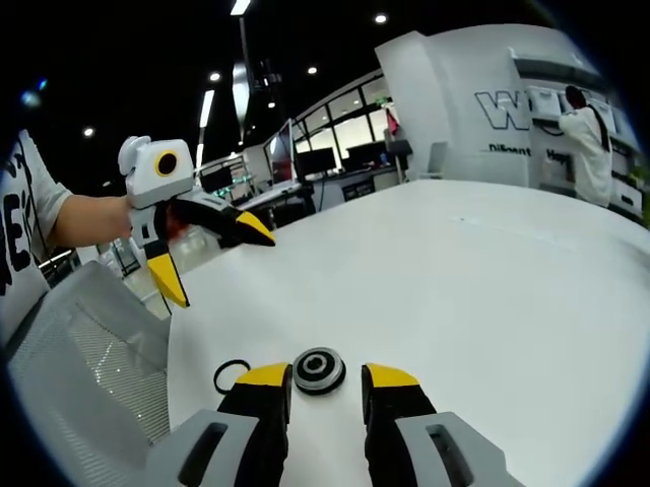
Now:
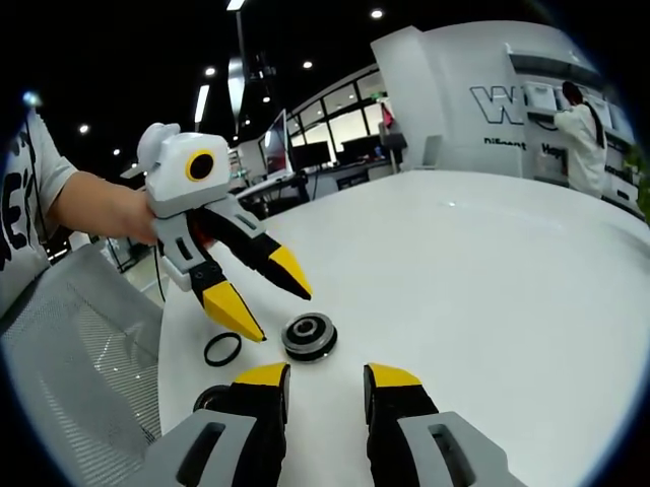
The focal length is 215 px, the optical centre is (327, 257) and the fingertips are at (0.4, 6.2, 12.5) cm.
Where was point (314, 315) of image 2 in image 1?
[323, 349]
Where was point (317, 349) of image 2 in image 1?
[326, 386]
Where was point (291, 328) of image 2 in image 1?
[301, 363]
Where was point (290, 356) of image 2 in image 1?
[300, 390]
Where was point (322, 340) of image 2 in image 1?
[331, 377]
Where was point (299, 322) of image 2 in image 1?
[308, 357]
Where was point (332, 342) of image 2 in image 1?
[341, 378]
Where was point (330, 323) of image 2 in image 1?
[339, 357]
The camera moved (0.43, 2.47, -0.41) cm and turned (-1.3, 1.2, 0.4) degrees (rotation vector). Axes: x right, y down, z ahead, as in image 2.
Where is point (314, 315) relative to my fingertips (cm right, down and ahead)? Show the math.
Match in image 1: (323, 349)
Lens distortion: too large to triangulate
Estimated depth ≈ 17.3 cm
Right of the camera = (x - centre x) * depth / focal length = (314 - 327) * 17.3 / 215 = -1.0 cm
Down from the camera = (y - centre y) * depth / focal length = (315 - 257) * 17.3 / 215 = 4.7 cm
From the fingertips = (right, down, depth) - fingertips = (-1.0, 4.7, 17.3) - (0.4, 6.2, 12.5) = (-1.4, -1.5, 4.8) cm
Between the fingers? no
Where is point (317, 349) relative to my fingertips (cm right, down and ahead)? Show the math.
Match in image 1: (326, 386)
Lens distortion: too large to triangulate
Estimated depth ≈ 14.5 cm
Right of the camera ≈ -0.7 cm
Down from the camera ≈ 6.6 cm
From the fingertips = (right, down, depth) - fingertips = (-0.7, 6.6, 14.5) - (0.4, 6.2, 12.5) = (-1.1, 0.4, 2.0) cm
Between the fingers? no
